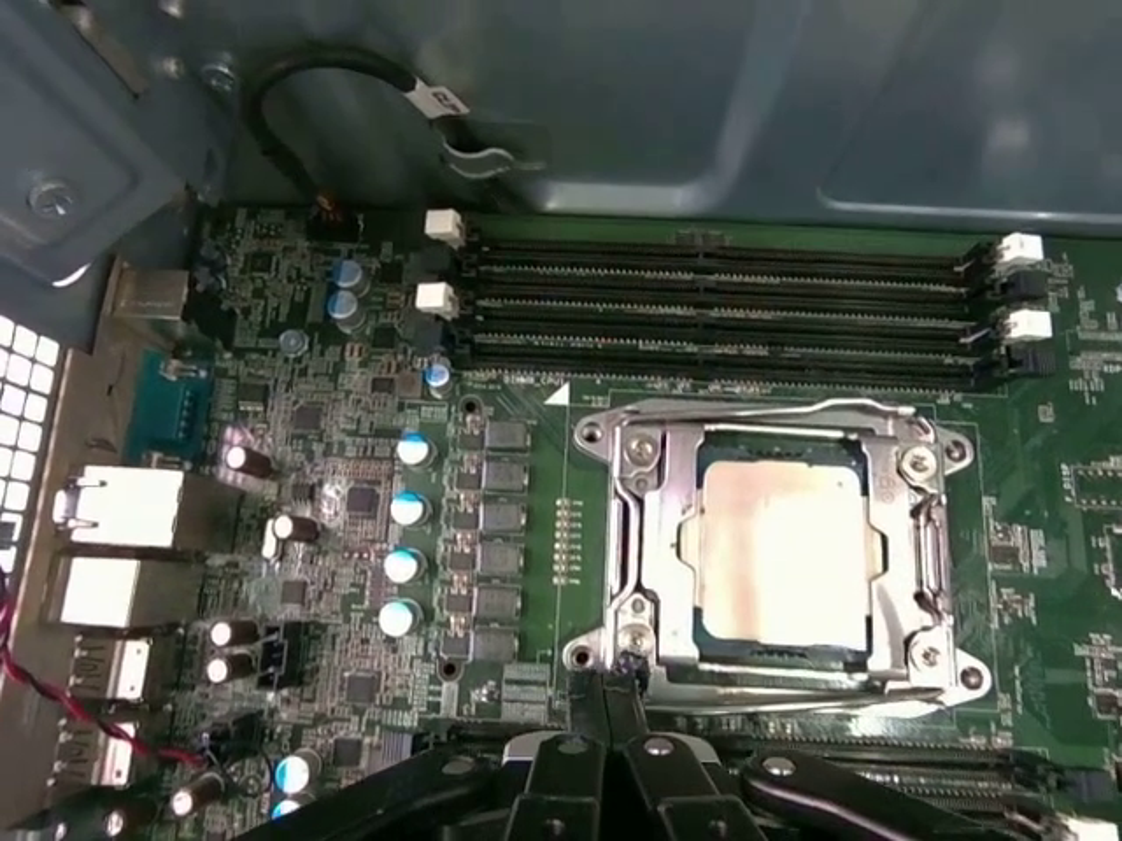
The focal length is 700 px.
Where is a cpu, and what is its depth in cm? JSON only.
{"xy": [777, 538], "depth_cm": 16.9}
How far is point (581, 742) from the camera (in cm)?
10.9
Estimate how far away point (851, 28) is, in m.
0.131
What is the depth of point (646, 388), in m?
0.186
